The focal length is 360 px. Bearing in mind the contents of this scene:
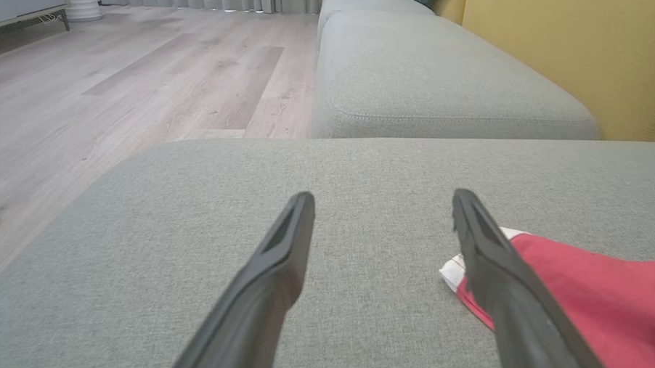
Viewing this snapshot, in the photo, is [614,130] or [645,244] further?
[614,130]

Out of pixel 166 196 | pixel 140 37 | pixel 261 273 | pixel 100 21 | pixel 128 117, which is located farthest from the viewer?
pixel 100 21

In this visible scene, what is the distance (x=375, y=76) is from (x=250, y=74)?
1301 millimetres

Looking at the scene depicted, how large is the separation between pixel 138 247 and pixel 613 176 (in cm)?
47.7

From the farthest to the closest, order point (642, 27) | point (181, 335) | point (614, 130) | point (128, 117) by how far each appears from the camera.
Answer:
point (128, 117), point (614, 130), point (642, 27), point (181, 335)

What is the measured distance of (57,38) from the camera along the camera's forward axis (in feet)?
8.020

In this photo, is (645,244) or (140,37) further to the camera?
(140,37)

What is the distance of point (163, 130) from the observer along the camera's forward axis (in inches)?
52.55

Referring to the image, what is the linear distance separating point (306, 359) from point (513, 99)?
2.052 feet

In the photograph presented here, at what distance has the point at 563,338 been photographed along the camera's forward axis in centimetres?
5.7

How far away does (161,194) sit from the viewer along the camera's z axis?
367mm

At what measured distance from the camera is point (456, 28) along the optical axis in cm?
125.1

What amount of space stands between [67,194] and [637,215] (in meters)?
1.203

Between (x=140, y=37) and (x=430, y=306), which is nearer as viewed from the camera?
(x=430, y=306)

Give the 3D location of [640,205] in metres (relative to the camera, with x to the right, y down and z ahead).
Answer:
(0.310, 0.022, 0.306)

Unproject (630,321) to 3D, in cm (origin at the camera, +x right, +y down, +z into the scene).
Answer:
(17.7, 8.2, 18.2)

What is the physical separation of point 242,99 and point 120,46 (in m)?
1.201

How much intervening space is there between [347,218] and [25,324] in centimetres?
23.0

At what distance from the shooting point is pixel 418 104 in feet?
2.068

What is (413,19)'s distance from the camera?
1.294 m

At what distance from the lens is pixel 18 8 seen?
7.273 feet

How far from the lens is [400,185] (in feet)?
1.154

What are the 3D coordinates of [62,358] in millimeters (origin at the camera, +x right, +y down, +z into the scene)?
(-155, 103, 229)
